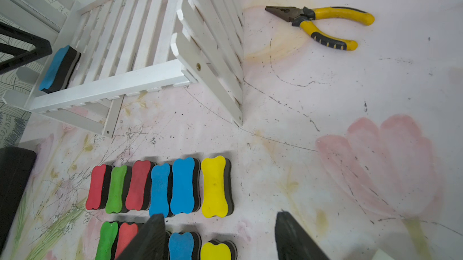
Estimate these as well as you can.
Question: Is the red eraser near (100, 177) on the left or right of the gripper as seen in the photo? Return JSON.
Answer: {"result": "left"}

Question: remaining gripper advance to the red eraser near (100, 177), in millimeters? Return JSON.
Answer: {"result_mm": 196}

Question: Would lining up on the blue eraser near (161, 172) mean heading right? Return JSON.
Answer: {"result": false}

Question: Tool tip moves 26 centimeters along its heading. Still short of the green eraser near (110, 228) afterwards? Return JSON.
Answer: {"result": false}

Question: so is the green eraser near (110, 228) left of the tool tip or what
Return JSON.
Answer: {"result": true}

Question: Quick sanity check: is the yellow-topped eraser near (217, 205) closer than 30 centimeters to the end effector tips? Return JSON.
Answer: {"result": true}

